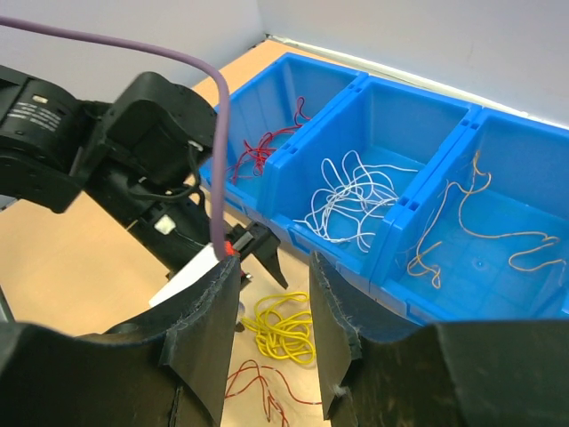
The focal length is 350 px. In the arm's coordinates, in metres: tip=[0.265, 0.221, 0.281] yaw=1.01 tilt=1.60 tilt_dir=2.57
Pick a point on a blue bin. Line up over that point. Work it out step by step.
Blue bin: pixel (524, 153)
Going straight down, the gripper lands at: (325, 410)
Offset right in the image ~ 0.251 m
Offset up in the image ~ 0.223 m
Image right, in the arm's axes = (cos(yaw), sin(yaw)) = (cos(1.01), sin(1.01)) = (0.532, 0.847)
Image up, in the arm's axes = (-sin(yaw), cos(yaw)) = (-0.847, 0.532)
Move = offset right * image right + offset up * image up = 0.251 * (0.532, 0.847) + 0.223 * (-0.847, 0.532) = (-0.055, 0.331) m
Goal = tip + move = (0.265, 0.221) + (-0.055, 0.331) = (0.210, 0.552) m
Length of the move = sqrt((-0.055)**2 + 0.331**2) = 0.336 m
Already lined up (within 0.02 m)? 0.336 >= 0.02, so no
